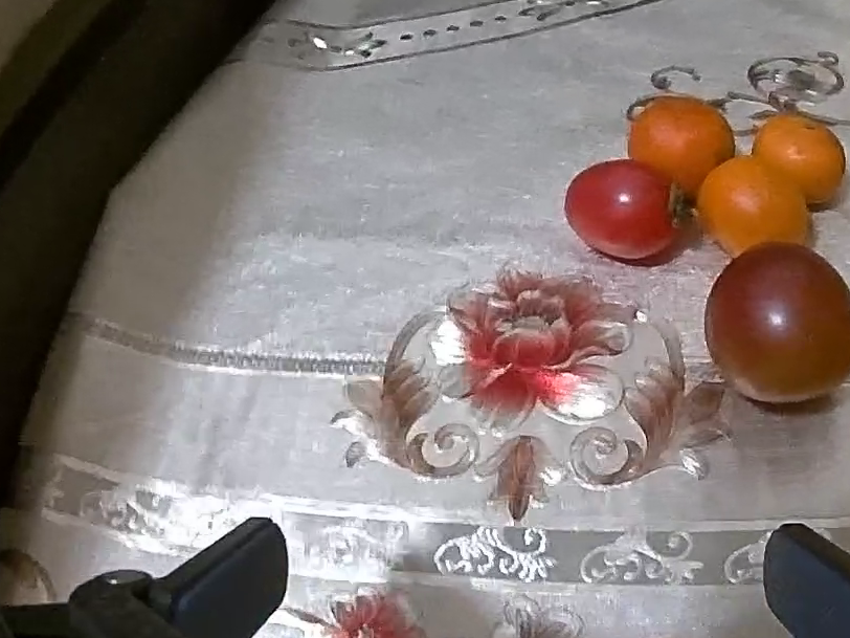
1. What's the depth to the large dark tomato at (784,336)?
The depth of the large dark tomato at (784,336) is 17.7 centimeters.
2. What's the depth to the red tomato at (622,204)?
The depth of the red tomato at (622,204) is 21.8 centimeters.
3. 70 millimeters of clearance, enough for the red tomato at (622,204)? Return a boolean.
True
